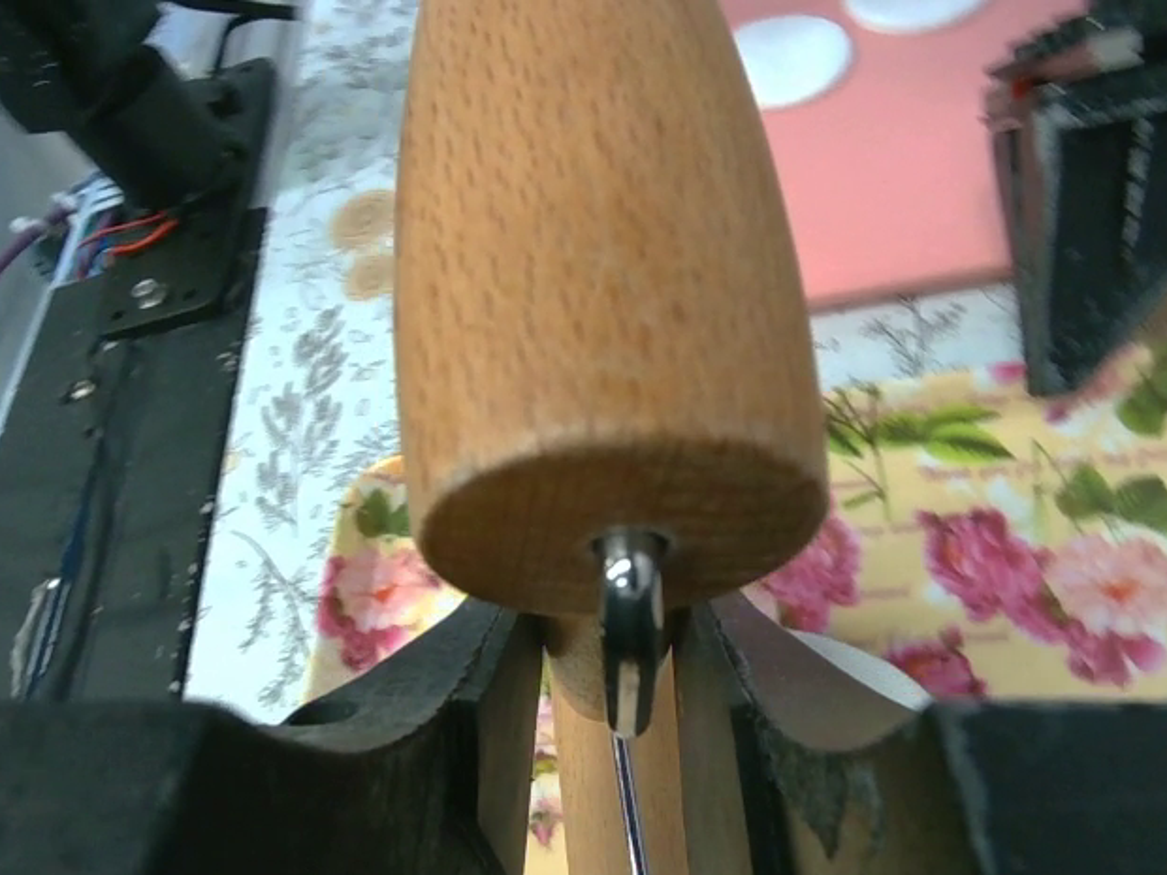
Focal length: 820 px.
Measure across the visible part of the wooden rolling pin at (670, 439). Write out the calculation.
Physical size: about 3.9 cm
Edges: (405, 460), (820, 428)
Apparent size = sqrt((820 - 405)^2 + (460 - 428)^2) = 416 px
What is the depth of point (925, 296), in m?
0.288
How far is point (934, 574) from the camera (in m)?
0.234
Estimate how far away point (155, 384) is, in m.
0.366
